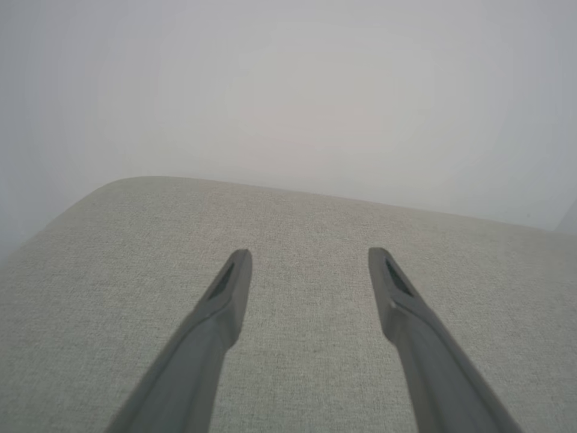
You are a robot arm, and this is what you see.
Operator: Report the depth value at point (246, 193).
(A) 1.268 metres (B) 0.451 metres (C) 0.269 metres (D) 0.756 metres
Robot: B
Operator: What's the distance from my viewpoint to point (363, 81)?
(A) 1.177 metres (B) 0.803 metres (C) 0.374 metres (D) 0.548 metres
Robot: D
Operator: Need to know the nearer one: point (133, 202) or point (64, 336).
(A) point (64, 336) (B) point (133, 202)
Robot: A
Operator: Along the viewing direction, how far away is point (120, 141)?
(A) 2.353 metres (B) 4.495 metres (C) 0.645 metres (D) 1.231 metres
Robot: C
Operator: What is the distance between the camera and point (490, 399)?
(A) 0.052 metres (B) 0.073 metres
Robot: A
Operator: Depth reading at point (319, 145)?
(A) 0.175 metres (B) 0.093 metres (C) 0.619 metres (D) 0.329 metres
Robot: C
